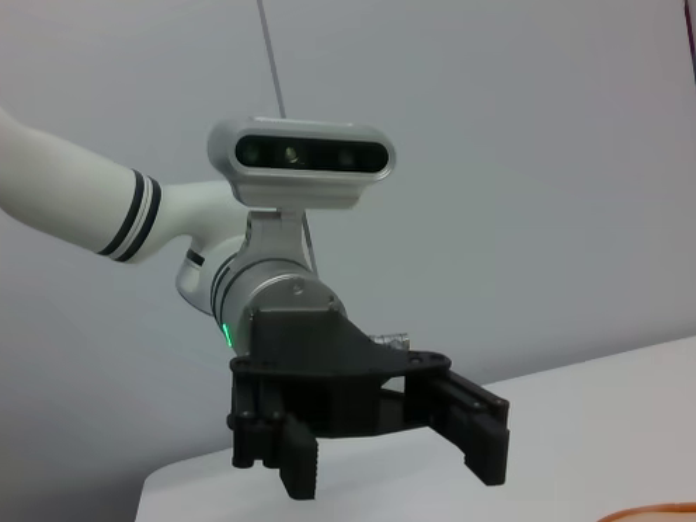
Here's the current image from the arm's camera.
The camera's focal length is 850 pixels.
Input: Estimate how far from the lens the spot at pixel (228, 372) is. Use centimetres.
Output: 84.0
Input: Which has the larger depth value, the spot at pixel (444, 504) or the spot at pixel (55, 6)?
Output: spot at pixel (55, 6)
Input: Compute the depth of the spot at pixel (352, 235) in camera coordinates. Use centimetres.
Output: 84.9
